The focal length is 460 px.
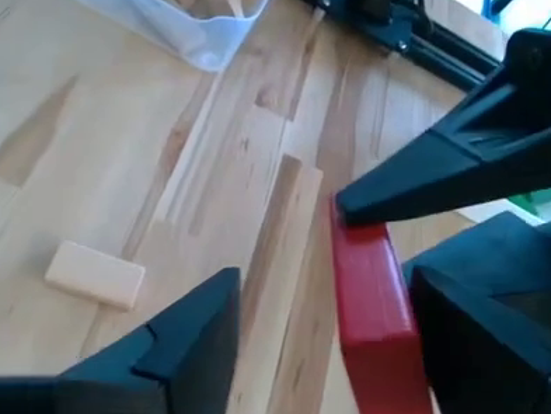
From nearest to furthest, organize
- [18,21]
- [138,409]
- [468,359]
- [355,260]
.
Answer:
1. [138,409]
2. [468,359]
3. [355,260]
4. [18,21]

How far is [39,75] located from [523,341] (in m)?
0.411

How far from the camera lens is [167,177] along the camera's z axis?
388 mm

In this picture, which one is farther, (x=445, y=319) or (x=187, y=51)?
(x=187, y=51)

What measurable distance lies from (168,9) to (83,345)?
0.280m

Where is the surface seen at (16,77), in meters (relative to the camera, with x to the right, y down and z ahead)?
(-0.210, -0.104, 0.371)

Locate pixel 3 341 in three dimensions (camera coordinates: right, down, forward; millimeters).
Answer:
(-176, 87, 297)

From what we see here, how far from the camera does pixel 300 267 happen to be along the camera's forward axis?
0.401 m

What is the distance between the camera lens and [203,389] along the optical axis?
0.076 meters

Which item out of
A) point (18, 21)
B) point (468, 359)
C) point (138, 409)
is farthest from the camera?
point (18, 21)

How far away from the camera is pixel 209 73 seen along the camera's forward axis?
44.9 cm

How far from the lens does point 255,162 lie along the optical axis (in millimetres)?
428

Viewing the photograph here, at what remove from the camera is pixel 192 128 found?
0.417 metres

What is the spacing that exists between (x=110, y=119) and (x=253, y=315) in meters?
0.203

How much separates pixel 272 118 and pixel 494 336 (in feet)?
1.328

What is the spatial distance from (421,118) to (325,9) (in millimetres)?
172

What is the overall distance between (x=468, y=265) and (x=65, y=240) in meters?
0.291

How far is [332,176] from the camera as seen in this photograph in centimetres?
45.8

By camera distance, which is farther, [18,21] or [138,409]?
[18,21]

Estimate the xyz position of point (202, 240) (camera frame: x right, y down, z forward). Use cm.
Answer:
(-6.0, 2.8, 37.7)

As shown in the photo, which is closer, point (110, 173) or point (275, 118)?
point (110, 173)

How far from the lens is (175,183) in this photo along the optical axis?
38.8 centimetres

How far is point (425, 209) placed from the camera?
0.370 feet
